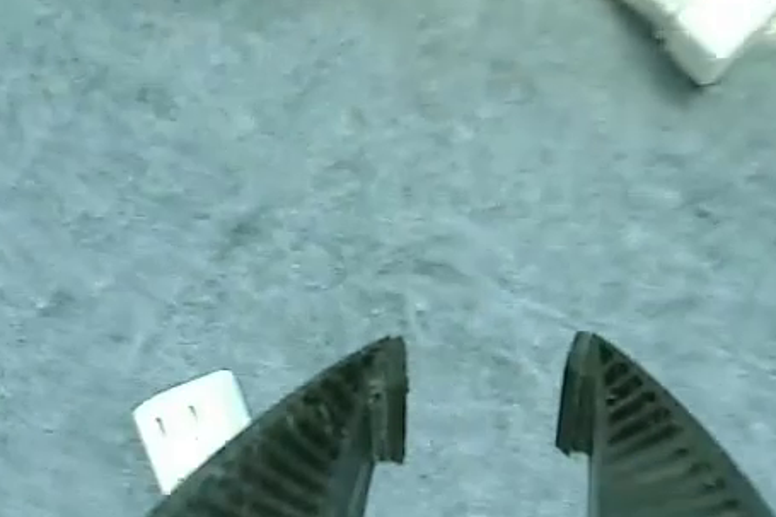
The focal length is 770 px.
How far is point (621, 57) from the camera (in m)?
0.251
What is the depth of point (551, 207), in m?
0.257
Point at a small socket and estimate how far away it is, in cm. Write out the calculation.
Location: (188, 427)
Edges: (146, 450), (245, 410)
Size in the image = √((245 − 146)² + (450 − 410)²) = 107 px
True size ≈ 3.4 cm
Depth = focal length × true size / size in the image = 770 × 3.4 / 107 = 24.5 cm
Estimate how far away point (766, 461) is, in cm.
26.4
